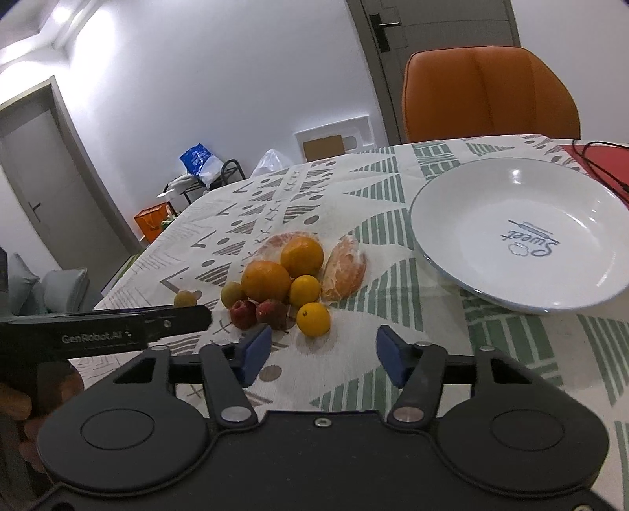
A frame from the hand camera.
Tell me the distance from the viewpoint to the surface at (104, 164). Use centimetres. 205 cm
Find the real distance, not the image one, between the surface at (523, 88) and the surface at (160, 149). Use centimetres. 229 cm
The surface at (317, 81) to the surface at (104, 164), how far in centimetres? 209 cm
Depth estimate for the surface at (160, 149), please. Use centimetres. 191 cm
Estimate the true distance between the surface at (563, 324) and the surface at (107, 209). Use centimetres. 299 cm
Given the surface at (563, 324) and the surface at (107, 209), return the one farther from the camera. The surface at (107, 209)
How far away does the surface at (317, 81) sit from the point where this was shot in centimetres? 144 cm
Given the surface at (440, 46) and the surface at (523, 88), return the one closer to the camera. The surface at (523, 88)
